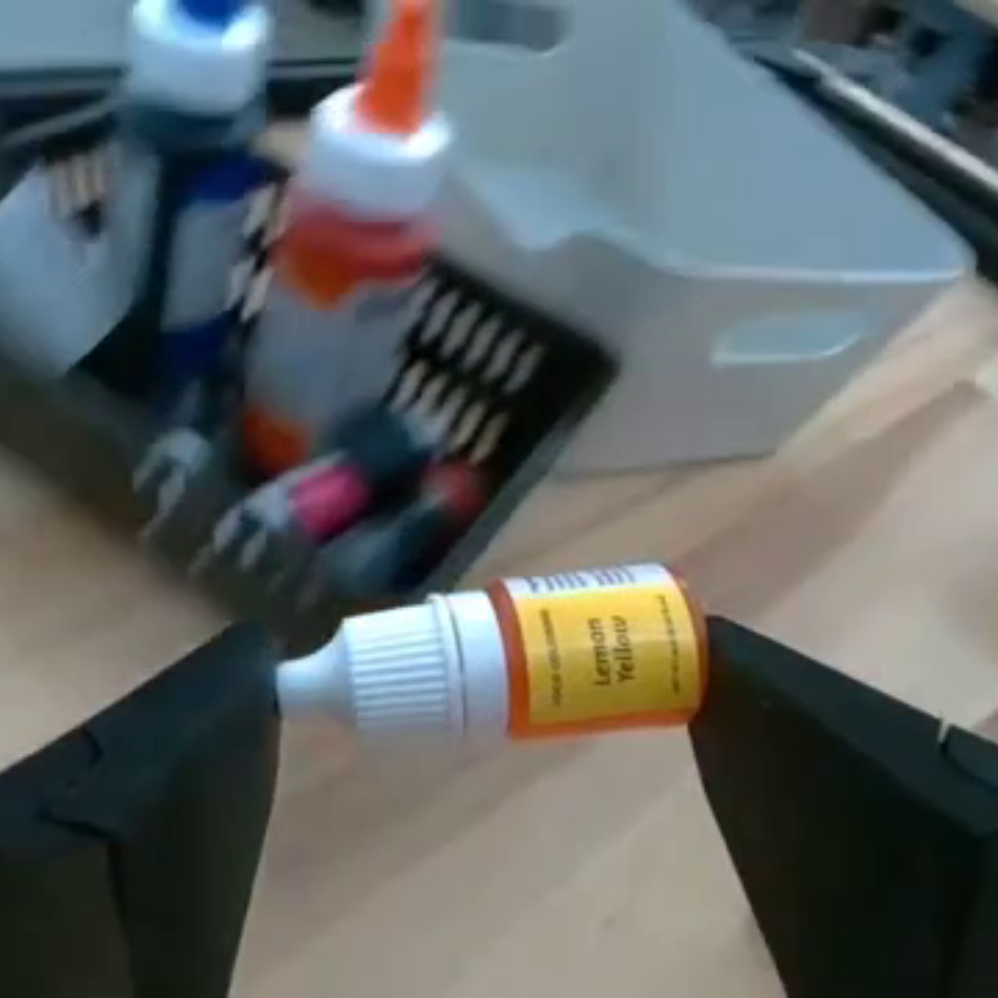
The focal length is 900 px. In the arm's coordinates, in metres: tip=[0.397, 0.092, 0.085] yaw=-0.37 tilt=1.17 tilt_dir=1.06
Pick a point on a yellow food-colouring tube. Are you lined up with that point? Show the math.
Yellow food-colouring tube: pixel (525, 661)
Spot straight below the gripper: (489, 663)
Gap right in the image: about -0.001 m
Gap up in the image: about -0.008 m
Image right, in the arm's axes = (cos(yaw), sin(yaw)) = (cos(-0.37), sin(-0.37)) = (0.932, -0.362)
Image up, in the arm's axes = (-sin(yaw), cos(yaw)) = (0.362, 0.932)
Move = gap right * image right + gap up * image up = -0.001 * (0.932, -0.362) + (-0.008) * (0.362, 0.932) = (-0.004, -0.007) m
New position = tip + move = (0.397, 0.092) + (-0.004, -0.007) = (0.393, 0.085) m
Distance to move = sqrt((-0.004)^2 + (-0.007)^2) = 0.008 m
Lined up (within 0.02 m)? 0.008 < 0.02, so yes
